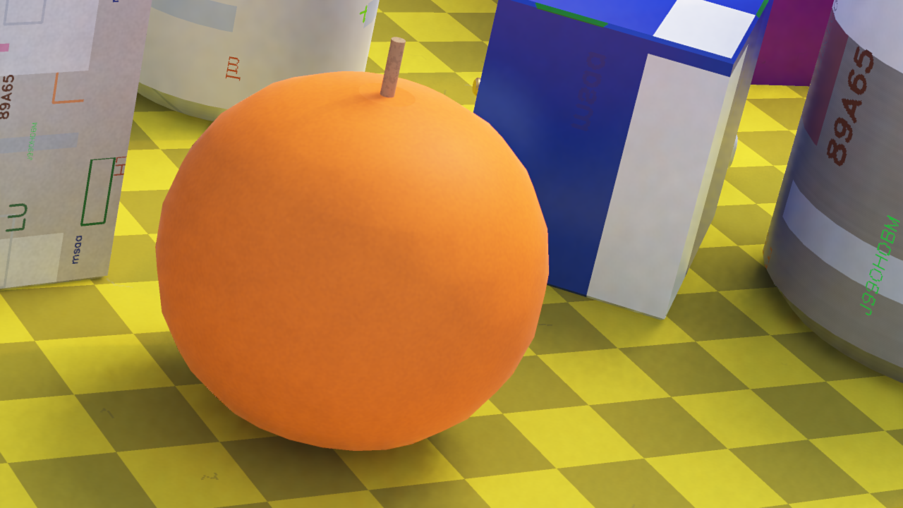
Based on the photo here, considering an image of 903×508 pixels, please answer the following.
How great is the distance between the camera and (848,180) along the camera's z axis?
500mm

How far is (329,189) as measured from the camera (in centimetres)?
40.0

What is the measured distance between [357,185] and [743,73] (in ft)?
0.475

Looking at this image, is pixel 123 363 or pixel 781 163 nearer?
pixel 123 363

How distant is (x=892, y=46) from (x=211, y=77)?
0.154 meters

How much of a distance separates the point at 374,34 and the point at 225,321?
0.236 m

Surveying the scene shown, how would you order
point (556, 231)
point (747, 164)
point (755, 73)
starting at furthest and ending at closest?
1. point (755, 73)
2. point (747, 164)
3. point (556, 231)

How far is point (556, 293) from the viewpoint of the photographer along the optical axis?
0.513 meters

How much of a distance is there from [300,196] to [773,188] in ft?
0.711

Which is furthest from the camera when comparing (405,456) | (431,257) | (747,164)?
(747,164)

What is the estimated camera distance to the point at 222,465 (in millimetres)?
422

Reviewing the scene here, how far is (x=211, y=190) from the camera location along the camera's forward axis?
1.341 ft

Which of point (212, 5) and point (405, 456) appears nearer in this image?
point (405, 456)

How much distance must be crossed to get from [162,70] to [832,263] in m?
0.156

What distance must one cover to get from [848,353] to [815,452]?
0.046 meters

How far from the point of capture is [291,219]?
0.399 meters

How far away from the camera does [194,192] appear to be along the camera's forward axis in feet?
1.352

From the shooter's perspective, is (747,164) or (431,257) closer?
(431,257)

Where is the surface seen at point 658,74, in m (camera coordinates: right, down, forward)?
(0.042, -0.036, 0.491)

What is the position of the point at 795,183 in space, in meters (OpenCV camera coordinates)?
(0.073, -0.015, 0.520)

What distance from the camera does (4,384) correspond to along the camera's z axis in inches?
17.01

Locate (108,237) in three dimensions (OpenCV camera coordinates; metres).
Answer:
(-0.066, -0.003, 0.472)

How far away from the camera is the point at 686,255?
1.696 feet
